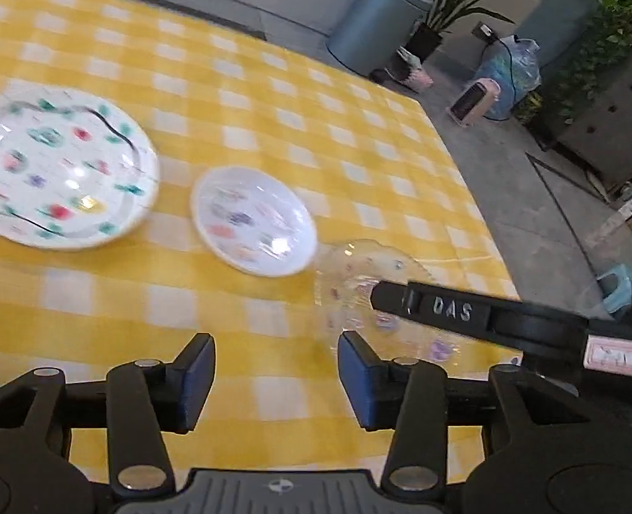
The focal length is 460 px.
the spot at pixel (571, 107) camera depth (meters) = 2.35
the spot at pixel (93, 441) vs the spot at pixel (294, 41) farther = spot at pixel (294, 41)
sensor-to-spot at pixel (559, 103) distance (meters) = 2.41
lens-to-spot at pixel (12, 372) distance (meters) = 0.19
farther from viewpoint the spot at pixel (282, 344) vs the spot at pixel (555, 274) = spot at pixel (555, 274)
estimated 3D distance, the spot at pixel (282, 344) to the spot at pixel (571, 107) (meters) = 2.73
